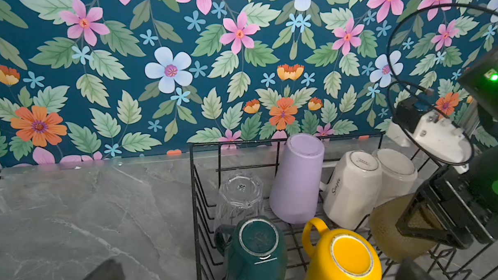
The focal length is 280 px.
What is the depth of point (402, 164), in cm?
51.2
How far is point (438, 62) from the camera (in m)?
0.697
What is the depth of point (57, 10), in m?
0.431
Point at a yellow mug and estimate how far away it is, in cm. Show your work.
Pixel: (343, 275)
Edges: (306, 274), (381, 273)
Span in the image = sqrt((381 - 306)^2 + (274 - 273)^2) = 75 px
True span: about 8.9 cm
Depth = focal length * true span / span in the image = 280 * 8.9 / 75 = 33.2 cm
